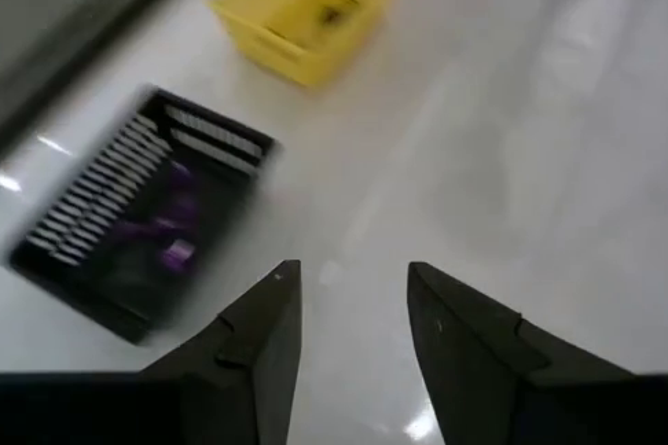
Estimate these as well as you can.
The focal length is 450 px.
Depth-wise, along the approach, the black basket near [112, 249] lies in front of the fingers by 19.4 centimeters.
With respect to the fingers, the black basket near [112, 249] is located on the left.
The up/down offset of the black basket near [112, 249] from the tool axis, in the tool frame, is 8.6 centimeters down.
